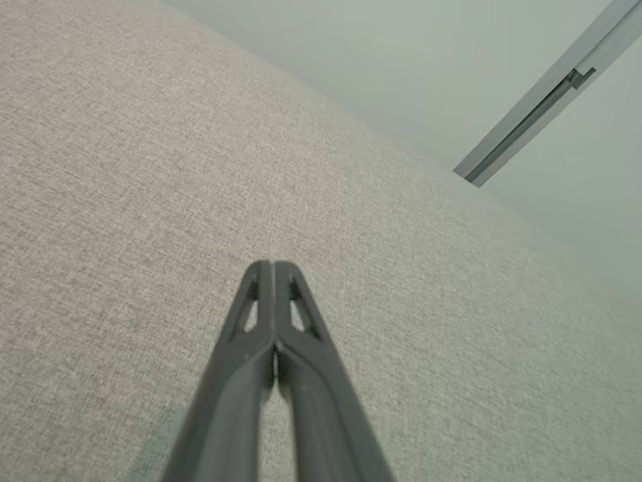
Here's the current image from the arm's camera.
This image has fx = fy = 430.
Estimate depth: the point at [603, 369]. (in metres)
Depth: 0.310 m.

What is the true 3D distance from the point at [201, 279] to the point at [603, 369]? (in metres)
Around 0.288 m, point to point.

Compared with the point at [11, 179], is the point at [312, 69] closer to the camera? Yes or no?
No.

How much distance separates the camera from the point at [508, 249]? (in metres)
It's roughly 0.365 m from the lens.

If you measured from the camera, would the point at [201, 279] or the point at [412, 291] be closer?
I'd say the point at [201, 279].

